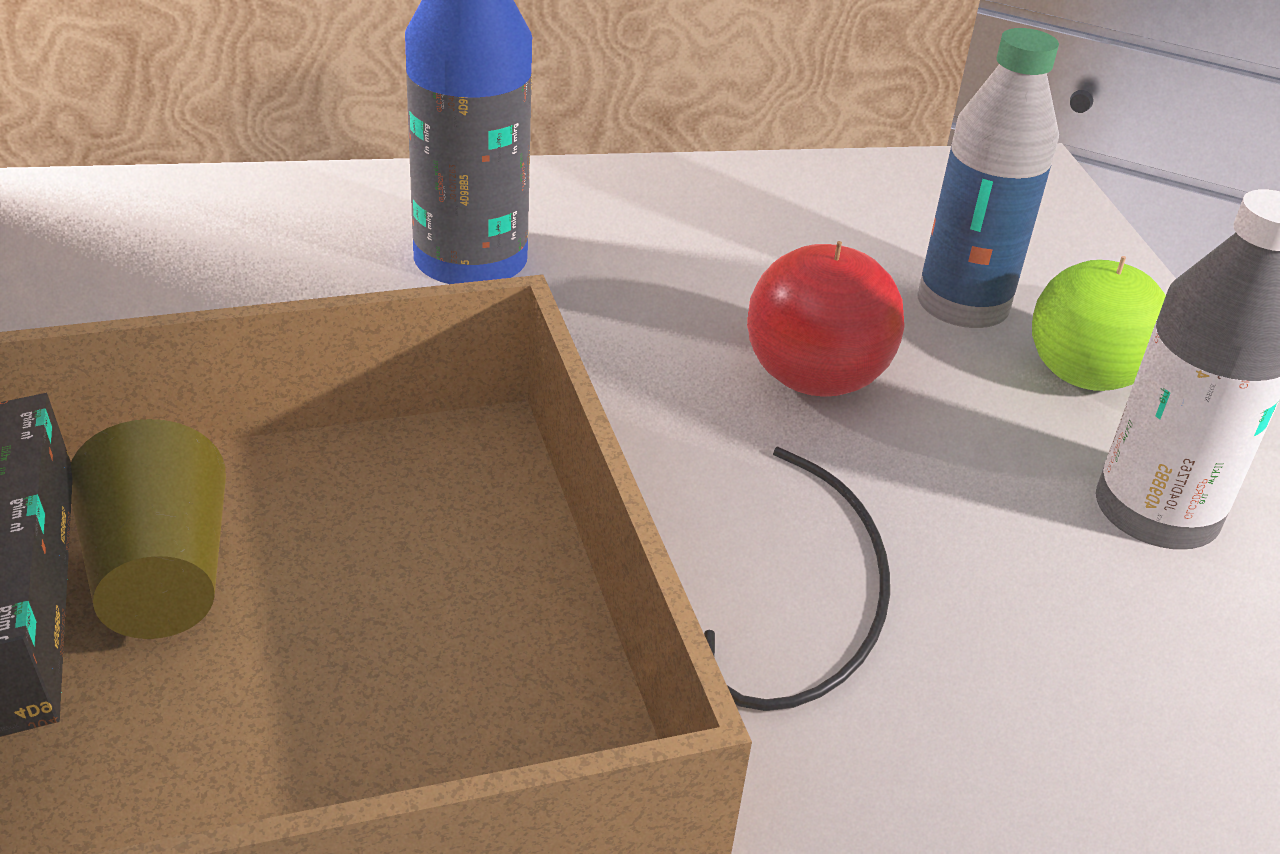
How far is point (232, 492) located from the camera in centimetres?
67.2

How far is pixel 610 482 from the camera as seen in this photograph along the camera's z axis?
0.59 metres

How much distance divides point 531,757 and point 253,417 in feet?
0.80

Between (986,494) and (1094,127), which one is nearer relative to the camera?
(986,494)

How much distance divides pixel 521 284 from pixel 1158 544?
1.108ft

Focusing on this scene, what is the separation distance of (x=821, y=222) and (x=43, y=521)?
54.2cm

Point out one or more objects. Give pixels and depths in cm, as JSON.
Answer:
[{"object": "cup", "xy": [149, 525], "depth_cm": 56.8}]

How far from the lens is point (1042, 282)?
874 millimetres

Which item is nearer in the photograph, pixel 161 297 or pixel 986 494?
pixel 986 494

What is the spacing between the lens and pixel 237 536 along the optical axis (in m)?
0.65

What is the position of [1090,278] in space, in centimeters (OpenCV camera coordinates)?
(24.2, -8.0, 75.6)

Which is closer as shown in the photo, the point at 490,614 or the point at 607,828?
the point at 607,828

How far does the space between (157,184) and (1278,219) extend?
651 millimetres

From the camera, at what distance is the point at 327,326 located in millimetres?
678

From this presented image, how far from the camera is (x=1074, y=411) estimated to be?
77.3cm

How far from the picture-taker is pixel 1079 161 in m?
1.77

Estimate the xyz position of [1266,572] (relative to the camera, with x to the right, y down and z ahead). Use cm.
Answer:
(30.3, 7.0, 68.2)

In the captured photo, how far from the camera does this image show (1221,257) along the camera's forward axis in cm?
62.1
